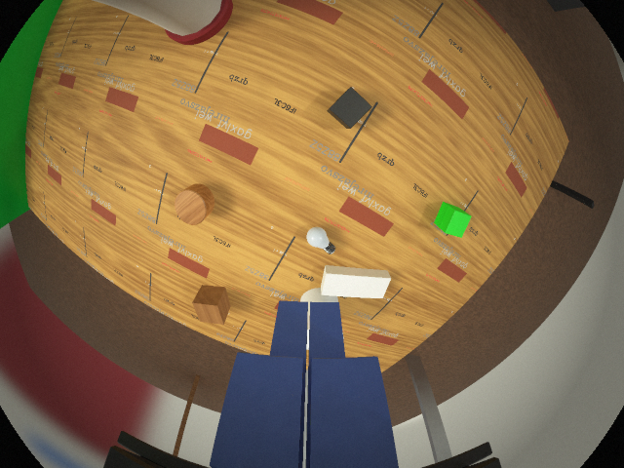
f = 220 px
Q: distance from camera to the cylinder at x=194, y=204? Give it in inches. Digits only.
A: 9.6
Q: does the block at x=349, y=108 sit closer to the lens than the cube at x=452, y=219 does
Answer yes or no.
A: yes
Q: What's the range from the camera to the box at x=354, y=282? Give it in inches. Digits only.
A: 12.3
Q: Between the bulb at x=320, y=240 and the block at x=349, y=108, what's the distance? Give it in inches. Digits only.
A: 6.2
